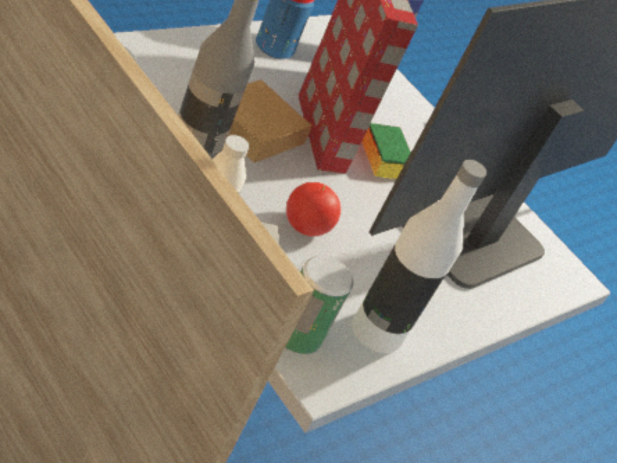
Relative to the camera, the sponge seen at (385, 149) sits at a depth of 160 cm.
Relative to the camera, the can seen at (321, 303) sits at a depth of 121 cm.
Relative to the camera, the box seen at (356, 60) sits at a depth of 146 cm.
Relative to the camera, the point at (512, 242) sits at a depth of 158 cm.
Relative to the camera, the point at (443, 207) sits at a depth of 119 cm.
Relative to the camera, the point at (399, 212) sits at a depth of 132 cm.
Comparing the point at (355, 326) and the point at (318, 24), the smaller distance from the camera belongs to the point at (355, 326).
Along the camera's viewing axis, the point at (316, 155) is 157 cm out.
